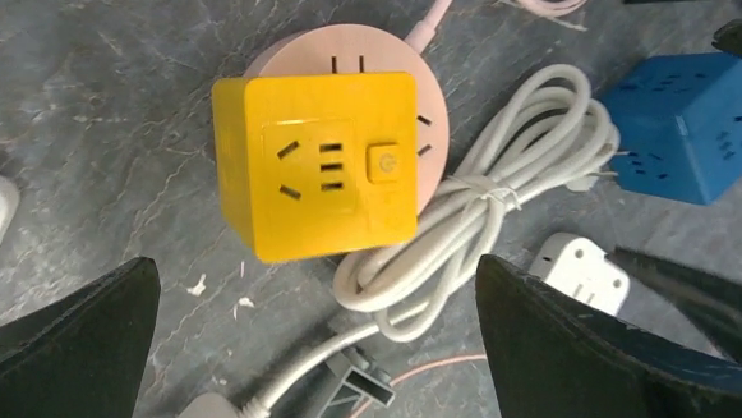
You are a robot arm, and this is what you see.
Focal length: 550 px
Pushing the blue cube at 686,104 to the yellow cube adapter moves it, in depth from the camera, closer
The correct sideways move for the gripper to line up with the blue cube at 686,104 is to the right.
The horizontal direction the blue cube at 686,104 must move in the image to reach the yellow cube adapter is left.
